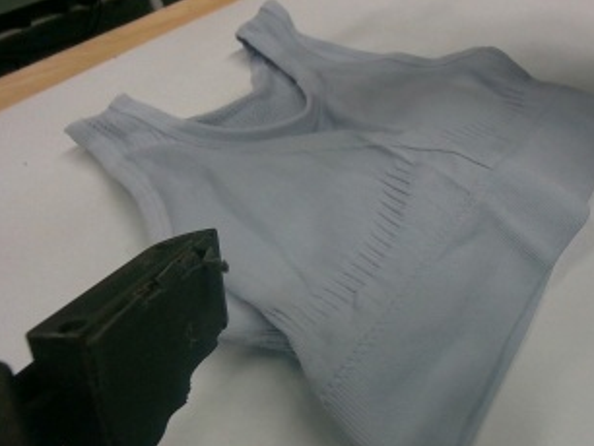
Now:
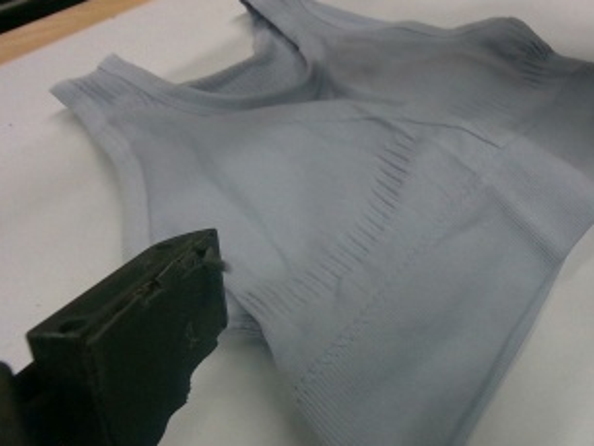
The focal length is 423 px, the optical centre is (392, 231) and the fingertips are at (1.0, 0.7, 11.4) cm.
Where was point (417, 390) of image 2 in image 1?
[431, 389]
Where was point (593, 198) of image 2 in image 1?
[575, 210]
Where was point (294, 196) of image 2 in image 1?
[306, 220]
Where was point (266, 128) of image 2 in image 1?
[276, 159]
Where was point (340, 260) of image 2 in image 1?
[354, 276]
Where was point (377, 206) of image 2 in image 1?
[383, 226]
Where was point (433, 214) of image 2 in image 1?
[434, 231]
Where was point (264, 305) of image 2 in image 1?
[290, 319]
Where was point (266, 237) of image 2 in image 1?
[284, 258]
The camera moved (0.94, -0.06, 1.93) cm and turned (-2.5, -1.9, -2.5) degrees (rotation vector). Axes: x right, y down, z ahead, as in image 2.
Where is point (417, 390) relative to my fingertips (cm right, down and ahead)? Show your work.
Same point in image 1: (431, 389)
Lens distortion: small
With the camera's turn undone = (431, 389) rotated by (2.5, 1.9, 2.5) degrees = (438, 371)
Disparity in x = 438 − 417 = 21 px
Pixels from centre = 438 − 392 = 46 px
Depth = (focal length × move right − pixels from centre × move ahead) ÷ disparity = (423 × 0.94 − 46 × 1.93) ÷ 21 = (397.62 − 88.78) ÷ 21 = 308.84 ÷ 21 = 14.7 cm
Right of the camera = (x − centre x) × depth ÷ focal length = (417 − 392) × 14.7 ÷ 423 = 0.9 cm
Down from the camera = (y − centre y) × depth ÷ focal length = (390 − 231) × 14.7 ÷ 423 = 5.5 cm
From the fingertips = (right, down, depth) − fingertips = (0.9, 5.5, 14.7) − (1.0, 0.7, 11.4) = (-0.1, 4.8, 3.3) cm
If I closed now, would that point be between the fingertips? no
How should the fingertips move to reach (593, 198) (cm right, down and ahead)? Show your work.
Same point in image 1: (575, 210)
Lens distortion: small
With the camera's turn undone = (575, 210) rotated by (2.5, 1.9, 2.5) degrees = (594, 199)
Disparity in x = 594 − 593 = 1 px, too small to triangulate
Estimated depth ≈ 20.6 cm
Right of the camera = (x − centre x) × depth ÷ focal length = (593 − 392) × 20.6 ÷ 423 = 9.8 cm
Down from the camera = (y − centre y) × depth ÷ focal length = (198 − 231) × 20.6 ÷ 423 = -1.6 cm
From the fingertips = (right, down, depth) − fingertips = (9.8, -1.6, 20.6) − (1.0, 0.7, 11.4) = (8.8, -2.3, 9.2) cm
If I closed now, would that point be between the fingertips? no
